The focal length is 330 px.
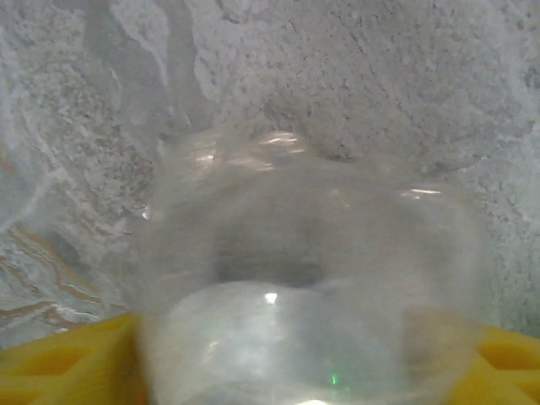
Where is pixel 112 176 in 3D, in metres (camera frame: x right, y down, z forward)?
(-0.049, -0.008, 0.100)

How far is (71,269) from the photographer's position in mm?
106

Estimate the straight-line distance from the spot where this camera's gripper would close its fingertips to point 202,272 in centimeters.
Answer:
2.6

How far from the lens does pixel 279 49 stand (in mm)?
93

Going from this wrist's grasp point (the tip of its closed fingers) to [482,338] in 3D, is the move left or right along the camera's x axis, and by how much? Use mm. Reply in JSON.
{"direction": "right", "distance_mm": 45}

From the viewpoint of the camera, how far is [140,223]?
0.338ft

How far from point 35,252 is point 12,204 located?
0.65 inches

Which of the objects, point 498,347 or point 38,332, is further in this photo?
point 38,332

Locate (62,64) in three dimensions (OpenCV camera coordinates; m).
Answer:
(-0.061, -0.040, 0.094)

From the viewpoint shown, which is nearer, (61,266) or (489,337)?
(489,337)

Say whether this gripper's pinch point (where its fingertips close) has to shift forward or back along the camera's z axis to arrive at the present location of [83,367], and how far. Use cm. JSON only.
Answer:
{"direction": "back", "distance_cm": 3.2}

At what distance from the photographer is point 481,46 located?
0.303 ft

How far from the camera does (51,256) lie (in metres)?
0.106

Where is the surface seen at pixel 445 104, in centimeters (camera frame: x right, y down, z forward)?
(5.0, -2.9, 9.6)

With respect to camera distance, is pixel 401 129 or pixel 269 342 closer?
pixel 269 342

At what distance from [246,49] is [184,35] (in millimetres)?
18

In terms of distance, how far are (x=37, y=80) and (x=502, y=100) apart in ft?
0.443

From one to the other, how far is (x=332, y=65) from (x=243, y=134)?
0.032m

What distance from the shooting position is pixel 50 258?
10.6 centimetres

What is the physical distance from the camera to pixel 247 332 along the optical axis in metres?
0.073

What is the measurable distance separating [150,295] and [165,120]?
5.4 cm

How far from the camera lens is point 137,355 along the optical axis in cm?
8.0

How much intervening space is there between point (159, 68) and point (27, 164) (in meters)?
0.050

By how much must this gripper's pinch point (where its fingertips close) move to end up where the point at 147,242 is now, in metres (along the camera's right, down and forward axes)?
(-0.041, -0.023, 0.011)

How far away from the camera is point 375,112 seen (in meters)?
0.096
